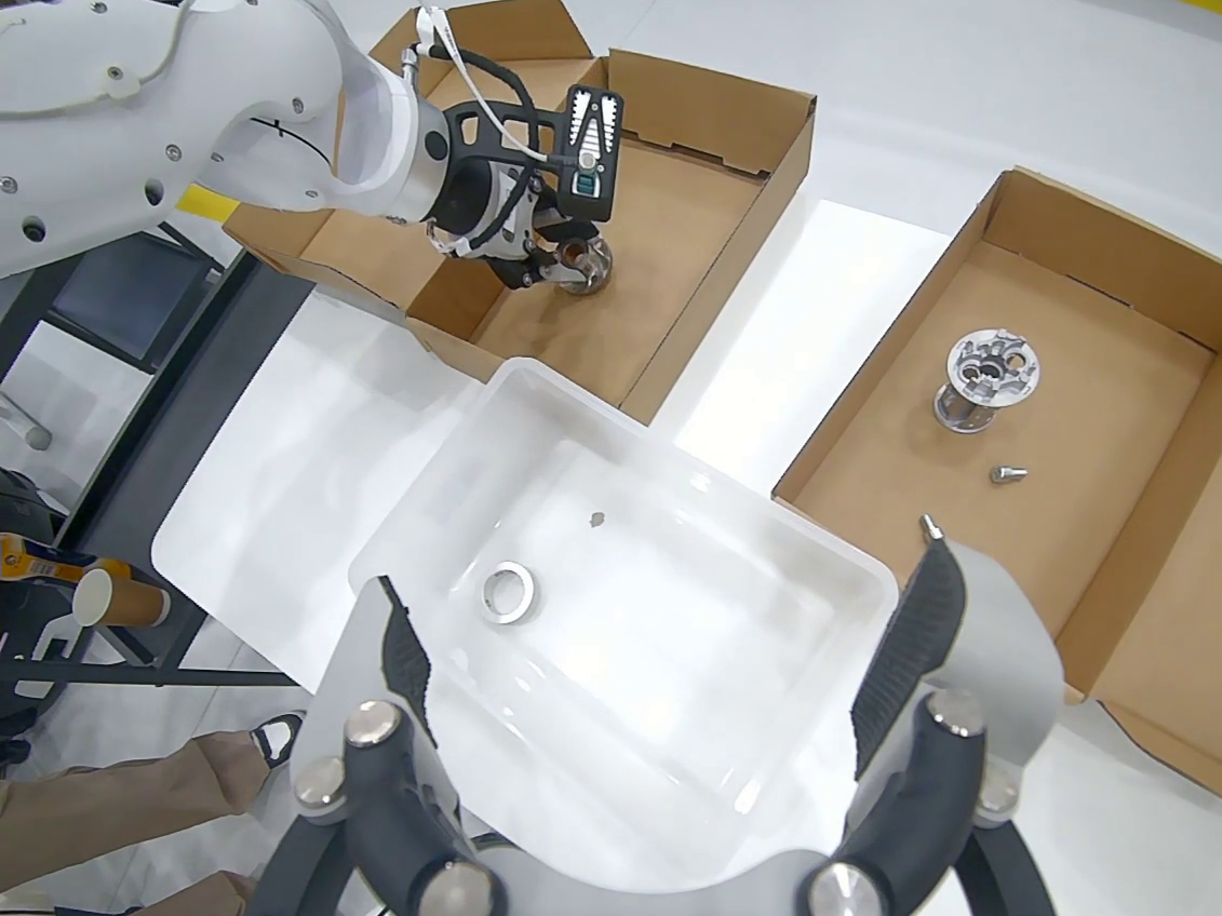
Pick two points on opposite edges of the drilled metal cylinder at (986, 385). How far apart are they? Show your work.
Physical size ≈ 5.4 cm
Edge pixels: (955, 343), (1003, 408)
Size in the image = sqrt((1003 - 955)^2 + (408 - 343)^2) = 81 px
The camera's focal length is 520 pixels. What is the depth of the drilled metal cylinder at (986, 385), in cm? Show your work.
Depth = focal length * physical size / size in the image = 520 * 5.4 / 81 = 34.7 cm
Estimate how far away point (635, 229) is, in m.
0.473
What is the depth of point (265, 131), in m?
0.235
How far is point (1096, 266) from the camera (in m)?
0.383
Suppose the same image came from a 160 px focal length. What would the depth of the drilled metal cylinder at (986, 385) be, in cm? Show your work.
Depth = focal length * physical size / size in the image = 160 * 5.4 / 81 = 10.7 cm
